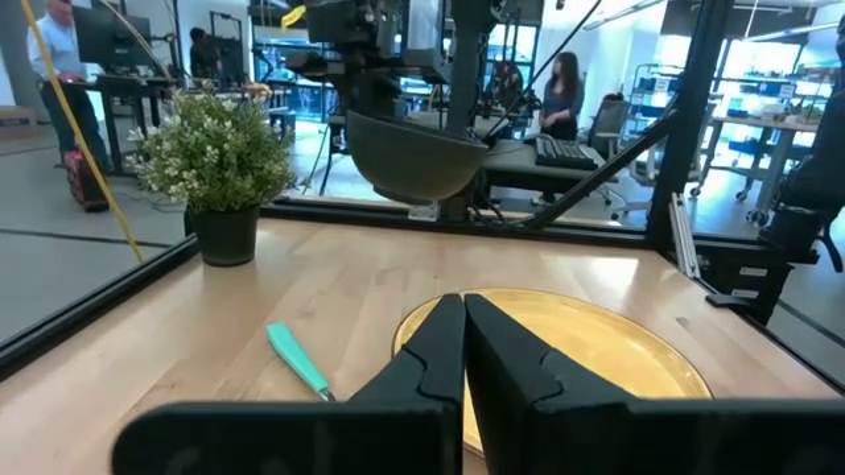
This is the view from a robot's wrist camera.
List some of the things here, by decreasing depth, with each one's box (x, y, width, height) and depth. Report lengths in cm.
1. computer monitor: [206, 36, 41, 52], 409.2 cm
2. computer monitor: [74, 7, 78, 63], 351.8 cm
3. white desk: [482, 140, 123, 41], 121.0 cm
4. black keyboard: [533, 136, 65, 34], 119.4 cm
5. potted plant: [129, 87, 167, 180], 47.1 cm
6. yellow round plate: [393, 289, 319, 165], 42.7 cm
7. teal handled knife: [267, 323, 68, 78], 39.9 cm

